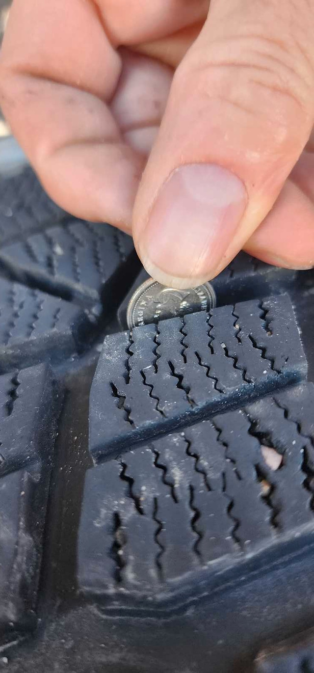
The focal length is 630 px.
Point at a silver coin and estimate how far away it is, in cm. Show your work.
Position in the image: (167, 302)
Opposite edges: (128, 309), (215, 295)
Apparent span = √((215 - 128)² + (309 - 295)²) = 88 px
Real span ≈ 1.8 cm
Distance from the camera = focal length · real span / apparent span = 630 · 1.8 / 88 = 12.9 cm
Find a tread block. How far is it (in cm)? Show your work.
Position in the image: (191, 369)
Opposite edges: (90, 412), (296, 327)
Apparent span = √((296 - 90)² + (412 - 327)²) = 223 px
Real span ≈ 3.9 cm
Distance from the camera = focal length · real span / apparent span = 630 · 3.9 / 223 = 11.0 cm
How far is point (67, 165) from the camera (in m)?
0.128
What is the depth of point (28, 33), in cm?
14.0
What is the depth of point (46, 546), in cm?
10.3
